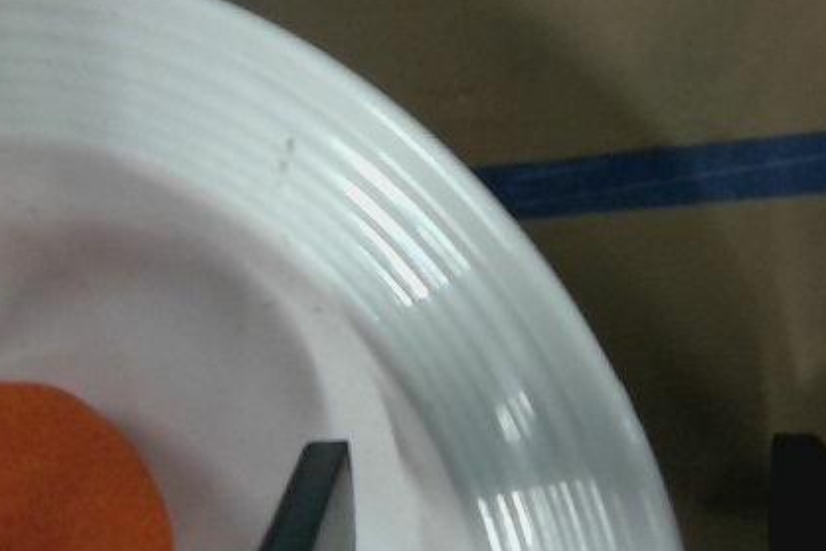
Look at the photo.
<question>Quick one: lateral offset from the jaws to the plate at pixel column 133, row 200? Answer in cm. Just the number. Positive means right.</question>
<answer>-7.2</answer>
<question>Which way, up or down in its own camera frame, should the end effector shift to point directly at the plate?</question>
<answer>up</answer>
